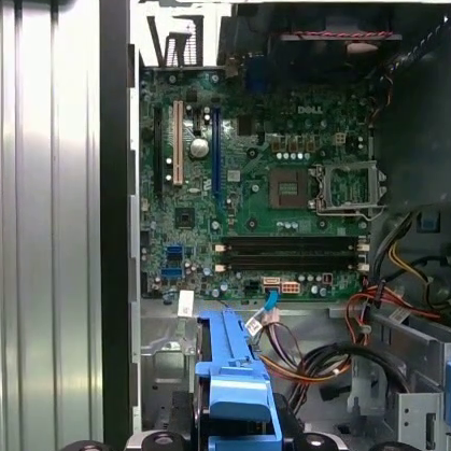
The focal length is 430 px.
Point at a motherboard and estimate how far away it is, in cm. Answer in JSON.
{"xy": [259, 182], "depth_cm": 45.3}
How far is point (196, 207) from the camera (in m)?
0.45
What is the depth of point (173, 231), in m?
0.45
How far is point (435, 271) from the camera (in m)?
0.47
